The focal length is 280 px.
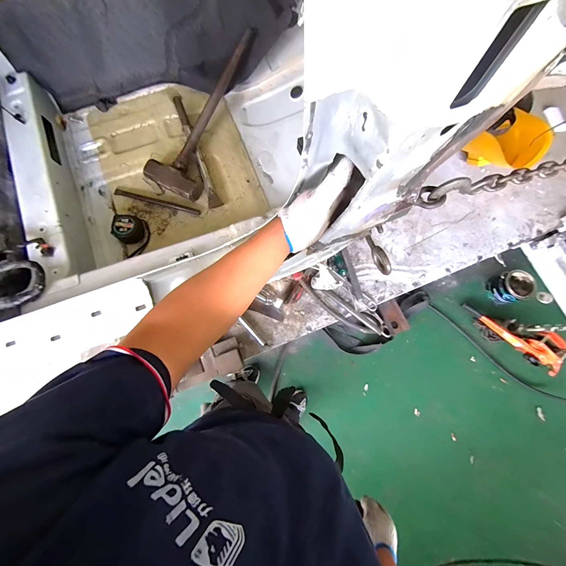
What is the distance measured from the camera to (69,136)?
2.324 ft

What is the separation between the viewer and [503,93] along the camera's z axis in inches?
10.19

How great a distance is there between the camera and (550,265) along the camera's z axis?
1.230 meters

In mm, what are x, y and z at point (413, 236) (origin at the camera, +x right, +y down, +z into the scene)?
(508, -180, 1070)

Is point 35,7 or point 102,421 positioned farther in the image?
point 35,7

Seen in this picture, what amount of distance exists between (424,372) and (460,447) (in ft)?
1.252

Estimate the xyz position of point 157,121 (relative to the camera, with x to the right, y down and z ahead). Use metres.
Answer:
(-0.329, -0.426, 0.723)

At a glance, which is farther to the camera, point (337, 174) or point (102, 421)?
point (337, 174)

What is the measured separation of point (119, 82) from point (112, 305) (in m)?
0.626

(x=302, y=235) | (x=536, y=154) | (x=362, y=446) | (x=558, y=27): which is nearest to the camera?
(x=558, y=27)

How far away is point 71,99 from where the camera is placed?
2.396ft

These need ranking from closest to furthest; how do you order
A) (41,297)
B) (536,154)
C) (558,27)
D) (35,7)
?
(558,27) < (41,297) < (35,7) < (536,154)

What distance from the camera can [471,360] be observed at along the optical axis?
56.47 inches

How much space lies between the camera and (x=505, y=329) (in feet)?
4.672

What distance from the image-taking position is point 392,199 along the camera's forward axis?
39.4 cm

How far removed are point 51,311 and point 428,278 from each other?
111.5 cm

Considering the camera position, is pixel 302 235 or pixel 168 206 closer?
pixel 302 235

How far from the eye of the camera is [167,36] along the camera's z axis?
67.0cm

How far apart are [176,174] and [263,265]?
403 mm

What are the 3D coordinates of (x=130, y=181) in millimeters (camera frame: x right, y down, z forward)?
(-385, -257, 694)

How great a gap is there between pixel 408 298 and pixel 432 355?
0.316 metres

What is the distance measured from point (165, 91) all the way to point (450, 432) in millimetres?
1831

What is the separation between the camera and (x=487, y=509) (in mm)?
1327
